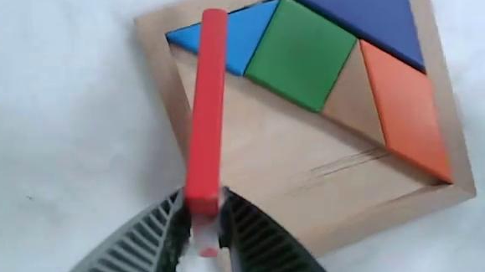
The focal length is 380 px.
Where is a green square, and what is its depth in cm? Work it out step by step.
Location: (301, 52)
Edges: (280, 94), (320, 16)
Apparent span = √((320 − 280)² + (94 − 16)²) = 88 px
Real span ≈ 3.2 cm
Distance = focal length × real span ÷ apparent span = 380 × 3.2 ÷ 88 = 13.8 cm
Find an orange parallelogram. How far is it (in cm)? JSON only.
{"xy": [405, 108], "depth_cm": 14.9}
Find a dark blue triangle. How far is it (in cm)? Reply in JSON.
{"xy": [363, 3], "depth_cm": 14.0}
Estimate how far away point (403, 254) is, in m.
0.165
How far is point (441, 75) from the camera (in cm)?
14.8
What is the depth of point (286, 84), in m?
0.144
